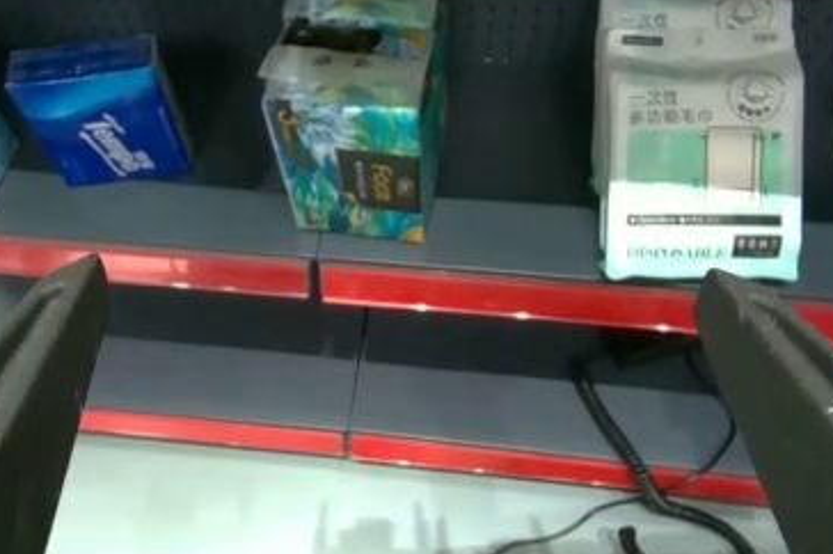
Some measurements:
The z-distance from the camera to the box at column 90, row 92 is 71.6 cm.
The box at column 90, row 92 measures 14.6 cm across.
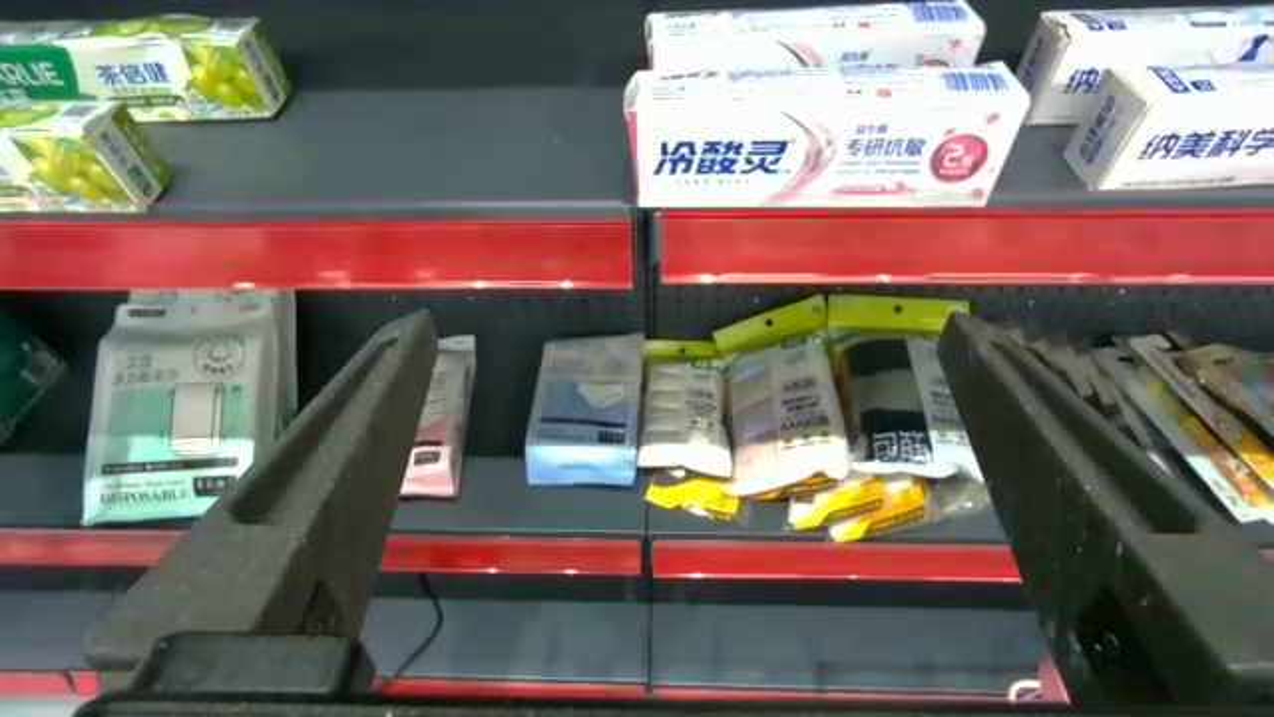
The z-distance from the camera to the package at column 82, row 162 is 34.2 cm.
The toothpaste box at column 749, row 138 measures 6.6 cm across.
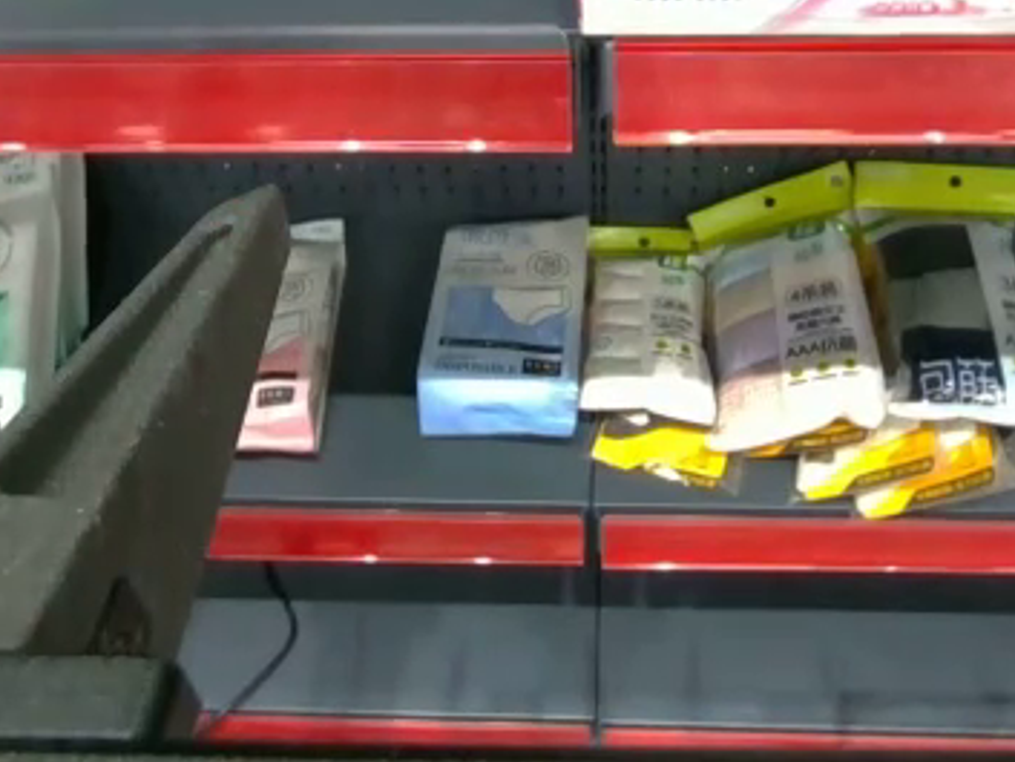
The z-distance from the camera to the package at column 498, row 360 is 71.1 cm.
The package at column 498, row 360 measures 11.4 cm across.
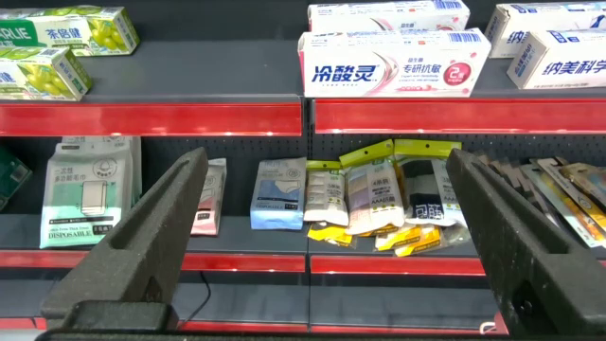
The z-distance from the camera to the toothpaste box at column 388, row 62 is 31.9 cm.
